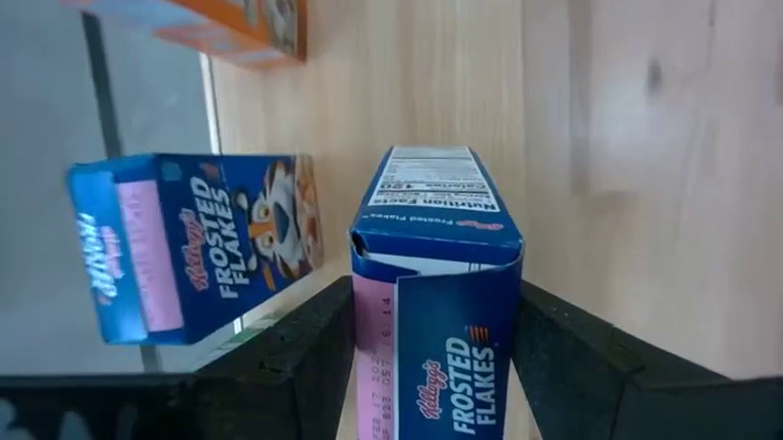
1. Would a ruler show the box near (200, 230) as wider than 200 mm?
No.
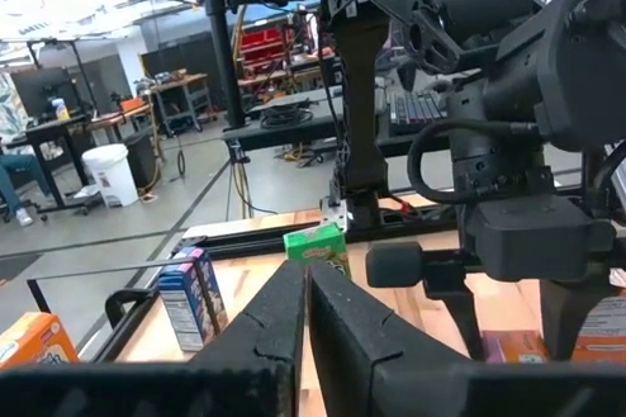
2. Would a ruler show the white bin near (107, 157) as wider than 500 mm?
No.
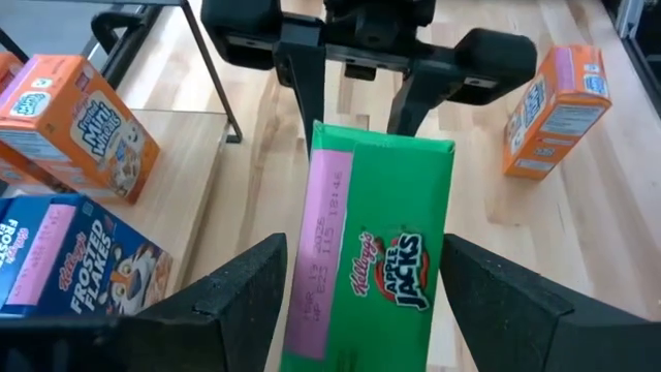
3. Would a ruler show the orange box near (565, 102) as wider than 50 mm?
Yes.
